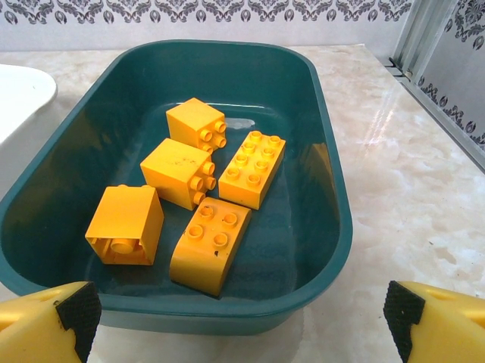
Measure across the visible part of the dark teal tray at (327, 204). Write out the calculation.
Actual span ≈ 16.5 cm
Edge pixels: (10, 187), (345, 187)
Span in pixels = 345 - 10 = 335 px
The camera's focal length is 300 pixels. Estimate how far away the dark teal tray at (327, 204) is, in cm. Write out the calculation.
Depth = focal length · actual span / span in pixels = 300 · 16.5 / 335 = 14.8 cm
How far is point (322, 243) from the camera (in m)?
0.15
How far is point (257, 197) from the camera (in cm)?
20.8
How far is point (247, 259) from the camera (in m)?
0.19
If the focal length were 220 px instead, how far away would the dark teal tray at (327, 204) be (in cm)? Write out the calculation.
Depth = focal length · actual span / span in pixels = 220 · 16.5 / 335 = 10.8 cm
